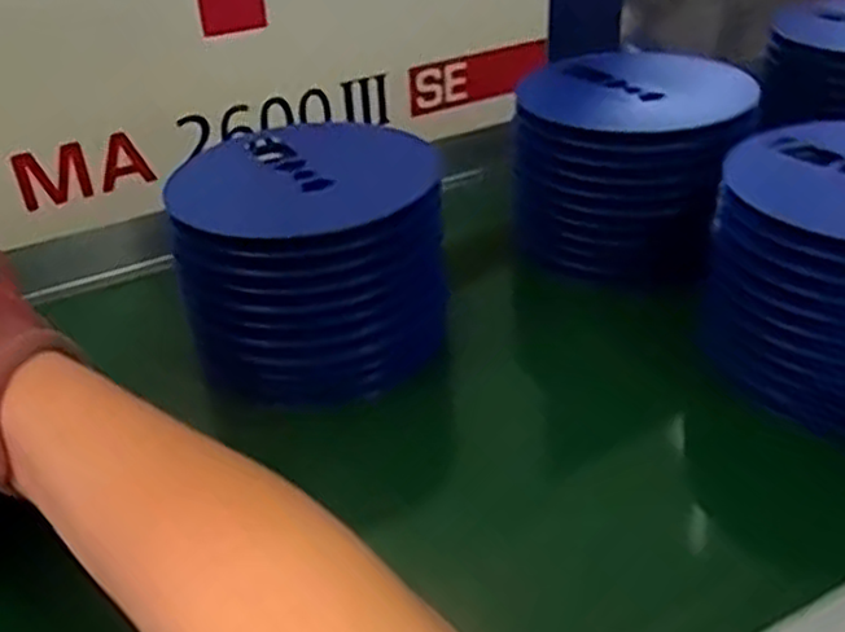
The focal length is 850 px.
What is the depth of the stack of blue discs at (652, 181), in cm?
66.4
